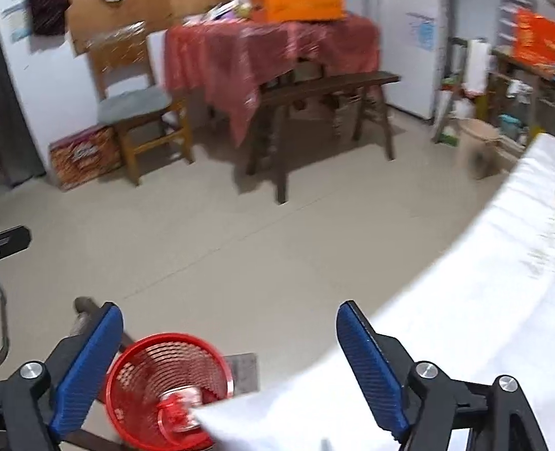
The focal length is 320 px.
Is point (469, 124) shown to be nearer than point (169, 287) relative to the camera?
No

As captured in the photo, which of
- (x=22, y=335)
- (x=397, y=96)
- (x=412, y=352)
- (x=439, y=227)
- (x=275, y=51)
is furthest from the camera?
(x=397, y=96)

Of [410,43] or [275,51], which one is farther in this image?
[410,43]

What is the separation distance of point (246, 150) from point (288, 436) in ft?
5.899

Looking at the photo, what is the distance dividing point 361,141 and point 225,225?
3.597ft

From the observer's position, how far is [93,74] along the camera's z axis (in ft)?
4.885

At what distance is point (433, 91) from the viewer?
2001 mm

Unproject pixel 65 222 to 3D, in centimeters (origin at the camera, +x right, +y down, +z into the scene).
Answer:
(-109.2, -1.1, 137.8)

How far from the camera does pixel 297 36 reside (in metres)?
1.184

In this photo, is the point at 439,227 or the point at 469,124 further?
the point at 469,124

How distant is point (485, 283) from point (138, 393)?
0.560 m

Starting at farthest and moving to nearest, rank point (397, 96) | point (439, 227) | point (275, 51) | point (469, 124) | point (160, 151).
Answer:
1. point (397, 96)
2. point (160, 151)
3. point (469, 124)
4. point (439, 227)
5. point (275, 51)

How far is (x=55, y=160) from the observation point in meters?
1.477

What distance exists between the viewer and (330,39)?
1299 millimetres

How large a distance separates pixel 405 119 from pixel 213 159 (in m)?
1.513

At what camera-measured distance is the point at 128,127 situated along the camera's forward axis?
1.415m

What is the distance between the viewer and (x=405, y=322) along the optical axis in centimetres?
21.1

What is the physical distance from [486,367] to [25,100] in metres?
2.110

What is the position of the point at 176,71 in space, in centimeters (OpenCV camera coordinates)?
(-53.3, -85.3, 153.5)

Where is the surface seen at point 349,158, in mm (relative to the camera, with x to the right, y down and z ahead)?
(423, -385, 1775)

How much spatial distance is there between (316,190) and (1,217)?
6.293ft

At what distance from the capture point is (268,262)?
1.204 m

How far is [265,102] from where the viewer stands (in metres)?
1.232
